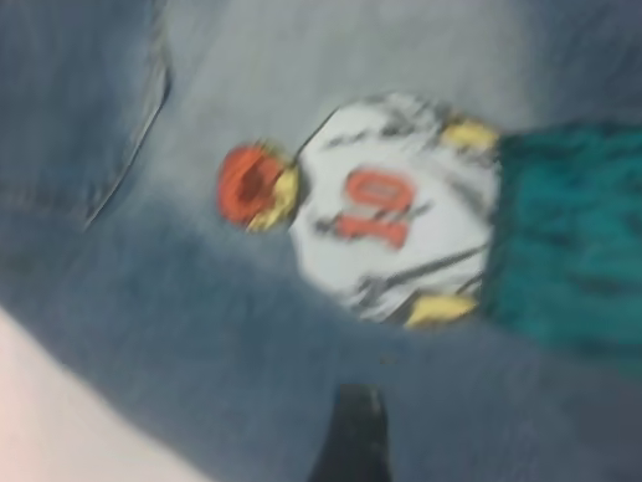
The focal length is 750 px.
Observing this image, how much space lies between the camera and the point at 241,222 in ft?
0.827

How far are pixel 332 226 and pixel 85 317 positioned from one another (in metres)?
0.119

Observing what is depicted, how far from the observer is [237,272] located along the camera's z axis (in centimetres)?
25.2

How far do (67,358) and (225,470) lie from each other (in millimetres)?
86

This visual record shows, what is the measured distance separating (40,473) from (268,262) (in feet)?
0.509

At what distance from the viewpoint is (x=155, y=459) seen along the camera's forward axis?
11.01 inches

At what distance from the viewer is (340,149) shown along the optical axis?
23.1 centimetres

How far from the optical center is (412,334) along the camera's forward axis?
0.221 meters

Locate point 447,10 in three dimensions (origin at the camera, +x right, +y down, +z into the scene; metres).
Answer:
(0.036, -0.067, 0.220)

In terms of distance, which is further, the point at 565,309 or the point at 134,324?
the point at 134,324

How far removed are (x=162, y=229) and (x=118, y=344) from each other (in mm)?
49

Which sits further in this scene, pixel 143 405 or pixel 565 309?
pixel 143 405

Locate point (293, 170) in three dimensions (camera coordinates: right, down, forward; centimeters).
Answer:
(-0.9, -2.2, 24.0)

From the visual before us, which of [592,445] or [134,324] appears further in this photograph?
[134,324]

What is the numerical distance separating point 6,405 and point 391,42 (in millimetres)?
231

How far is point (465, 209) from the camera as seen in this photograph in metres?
0.211

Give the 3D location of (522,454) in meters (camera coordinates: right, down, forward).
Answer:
(0.054, 0.057, 0.206)

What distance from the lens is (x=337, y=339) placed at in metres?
0.234

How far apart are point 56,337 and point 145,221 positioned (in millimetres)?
68

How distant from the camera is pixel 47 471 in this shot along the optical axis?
0.316 metres

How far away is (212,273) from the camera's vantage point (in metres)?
0.257
